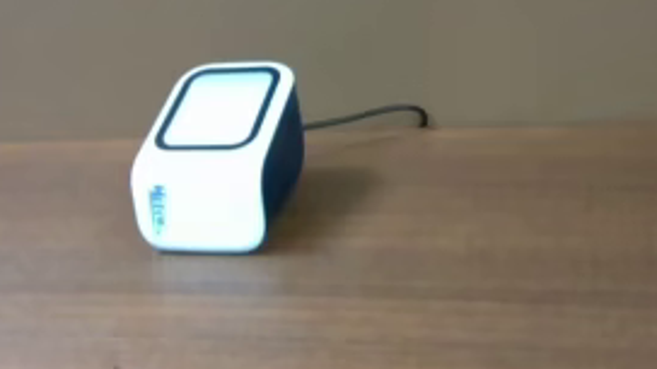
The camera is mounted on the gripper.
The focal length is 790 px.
Measure the point at (402, 191) to the point at (503, 131), straight line. (Unit: centimetres) A rough figure will do.
That's roughly 12 centimeters.
How far is the point at (423, 179) located from the point at (233, 343)? (Unit: centimetres) A rough figure will do.
I'd say 19 centimeters.
Which of the point at (233, 343) or the point at (402, 191) is the shorter distance from the camera?
Going with the point at (233, 343).
How much is the distance from the point at (590, 280) to the point at (445, 1)? (Unit: centimetres) A rough figure will do.
About 26 centimeters.
The point at (503, 131) — depth? (Unit: centimetres) A rough figure will do.
Depth: 61 centimeters.
Is the point at (221, 194) or is the point at (445, 1) the farther one from the camera?
The point at (445, 1) is farther.
What's the camera depth reading for the point at (423, 179)? (Unit: centimetres) A rough figure will do.
I'd say 55 centimeters.
Say the depth of the point at (590, 280). (Unit: centimetres) A rough figure will do.
Around 42 centimeters.
